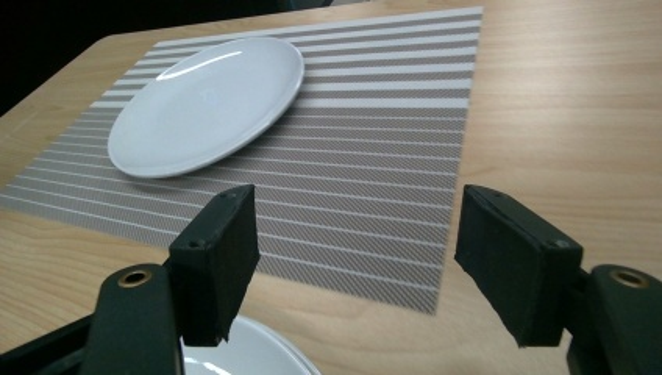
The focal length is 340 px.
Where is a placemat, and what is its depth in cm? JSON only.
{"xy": [350, 167], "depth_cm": 24.0}
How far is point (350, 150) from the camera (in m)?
0.251
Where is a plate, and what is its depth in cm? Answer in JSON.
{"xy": [213, 102], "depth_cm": 35.0}
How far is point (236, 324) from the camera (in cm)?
16.3
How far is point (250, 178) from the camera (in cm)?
26.1
